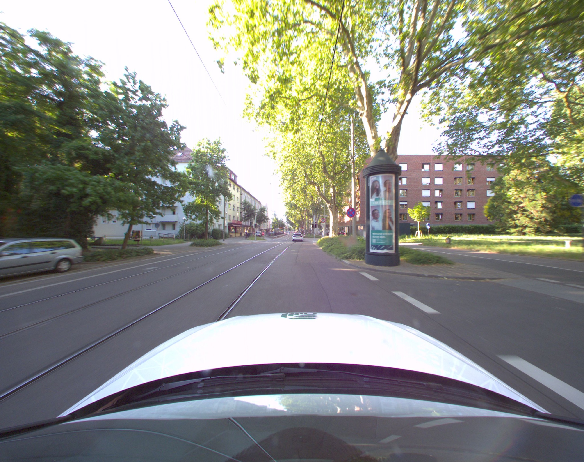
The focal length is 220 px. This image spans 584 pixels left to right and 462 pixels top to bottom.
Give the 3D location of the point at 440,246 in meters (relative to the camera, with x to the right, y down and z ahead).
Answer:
(12.71, 1.46, 19.29)

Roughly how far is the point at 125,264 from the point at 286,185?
20.1 m

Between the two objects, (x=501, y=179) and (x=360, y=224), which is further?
(x=360, y=224)

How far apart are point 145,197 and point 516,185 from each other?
30.7 meters

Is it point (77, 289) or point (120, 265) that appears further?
point (120, 265)

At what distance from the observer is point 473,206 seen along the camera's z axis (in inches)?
2157

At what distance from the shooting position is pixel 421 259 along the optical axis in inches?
391

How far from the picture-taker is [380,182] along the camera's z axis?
960cm

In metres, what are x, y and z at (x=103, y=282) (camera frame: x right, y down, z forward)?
(-5.98, 1.61, 6.78)

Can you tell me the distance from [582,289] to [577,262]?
20.6 ft

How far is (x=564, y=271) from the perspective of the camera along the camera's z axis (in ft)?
25.0

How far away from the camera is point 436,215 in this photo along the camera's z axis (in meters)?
54.8

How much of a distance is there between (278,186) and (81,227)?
2110cm

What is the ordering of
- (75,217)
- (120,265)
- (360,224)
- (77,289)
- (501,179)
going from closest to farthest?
(77,289) < (120,265) < (75,217) < (501,179) < (360,224)

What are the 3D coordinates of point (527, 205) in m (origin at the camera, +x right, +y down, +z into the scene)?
(34.58, -3.51, 32.71)

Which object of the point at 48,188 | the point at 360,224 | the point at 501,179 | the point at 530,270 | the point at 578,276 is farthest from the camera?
the point at 360,224

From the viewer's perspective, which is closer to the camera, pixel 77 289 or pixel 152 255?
pixel 77 289

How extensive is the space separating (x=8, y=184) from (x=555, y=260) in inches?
1321

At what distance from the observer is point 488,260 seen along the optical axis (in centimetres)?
1052

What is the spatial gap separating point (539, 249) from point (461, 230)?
37.7 m

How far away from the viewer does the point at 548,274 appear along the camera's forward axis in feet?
23.7

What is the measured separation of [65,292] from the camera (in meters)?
5.63

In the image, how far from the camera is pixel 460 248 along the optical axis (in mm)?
16929
